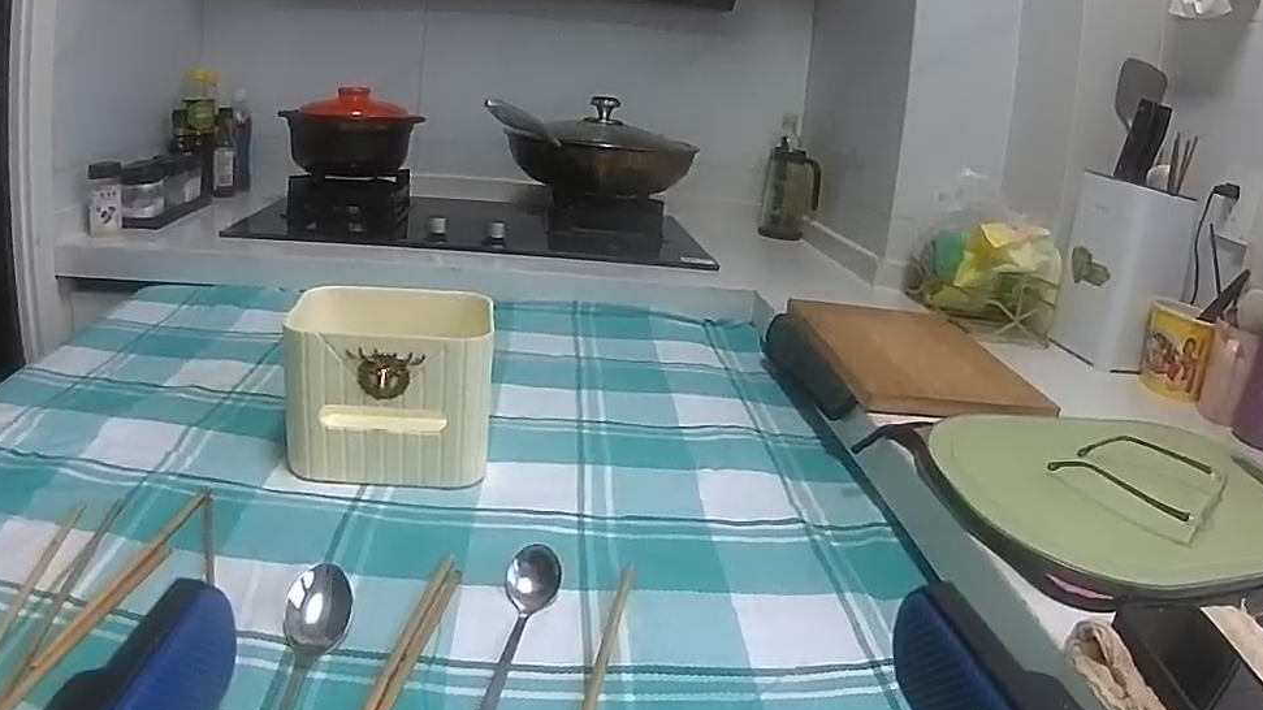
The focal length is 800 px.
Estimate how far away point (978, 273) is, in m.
0.946
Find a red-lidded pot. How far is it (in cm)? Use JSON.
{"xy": [350, 130], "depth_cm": 120.6}
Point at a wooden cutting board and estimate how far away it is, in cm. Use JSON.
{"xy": [916, 358], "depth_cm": 76.4}
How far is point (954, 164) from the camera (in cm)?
108.8
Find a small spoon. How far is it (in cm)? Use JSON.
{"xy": [511, 645], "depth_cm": 44.5}
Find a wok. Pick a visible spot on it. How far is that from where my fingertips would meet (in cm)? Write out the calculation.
Where the fingertips would meet: pixel (568, 567), depth ≈ 12.9 cm
Wok: pixel (597, 155), depth ≈ 117.2 cm
Ahead = object depth − fingertip depth = 117.2 − 12.9 = 104.3 cm
Right of the fingertips ≈ 5.3 cm
Down from the fingertips ≈ -32.3 cm
Straight-line distance = √(ahead² + right² + down²) = √(104.3² + 5.3² + (-32.3)²) = 109.3 cm
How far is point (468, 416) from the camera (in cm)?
59.7
